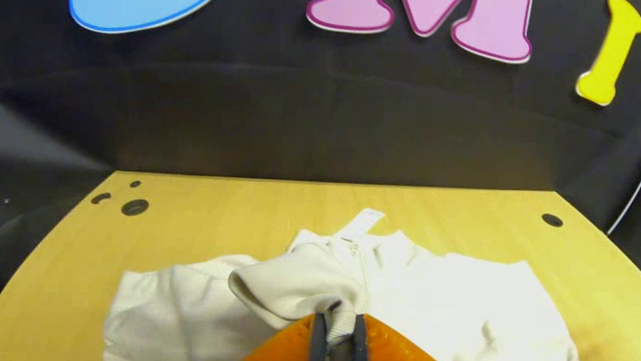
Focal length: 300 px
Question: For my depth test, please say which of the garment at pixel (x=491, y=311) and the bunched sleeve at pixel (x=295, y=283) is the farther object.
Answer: garment

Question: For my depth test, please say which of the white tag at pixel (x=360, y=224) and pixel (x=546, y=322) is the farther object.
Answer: white tag at pixel (x=360, y=224)

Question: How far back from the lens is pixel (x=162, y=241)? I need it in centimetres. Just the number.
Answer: 41.6

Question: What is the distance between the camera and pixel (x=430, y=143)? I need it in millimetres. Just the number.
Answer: 513

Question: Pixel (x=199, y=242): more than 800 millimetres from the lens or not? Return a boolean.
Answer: false

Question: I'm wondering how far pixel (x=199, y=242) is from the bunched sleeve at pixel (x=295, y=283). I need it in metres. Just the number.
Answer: 0.315

